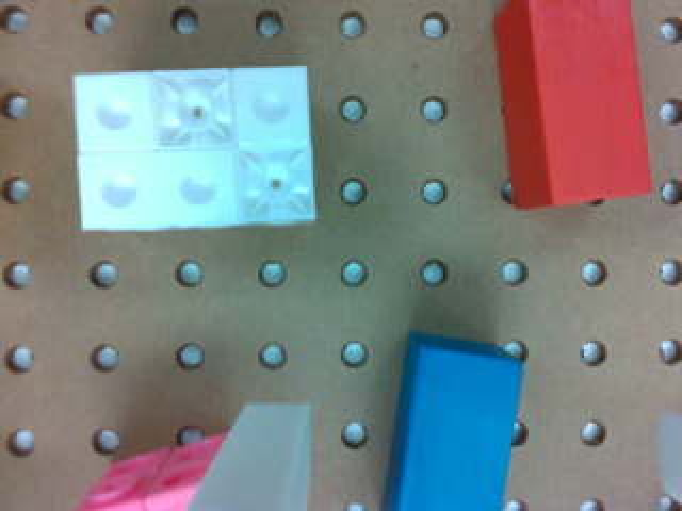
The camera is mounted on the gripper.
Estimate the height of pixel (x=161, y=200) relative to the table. 4 cm
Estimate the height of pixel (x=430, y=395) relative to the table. 3 cm
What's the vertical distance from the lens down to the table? 20 cm
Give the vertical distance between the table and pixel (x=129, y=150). 4 cm
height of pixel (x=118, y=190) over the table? 4 cm
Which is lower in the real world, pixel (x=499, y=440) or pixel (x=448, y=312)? pixel (x=448, y=312)
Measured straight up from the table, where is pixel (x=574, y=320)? 0 cm
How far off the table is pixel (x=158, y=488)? 3 cm
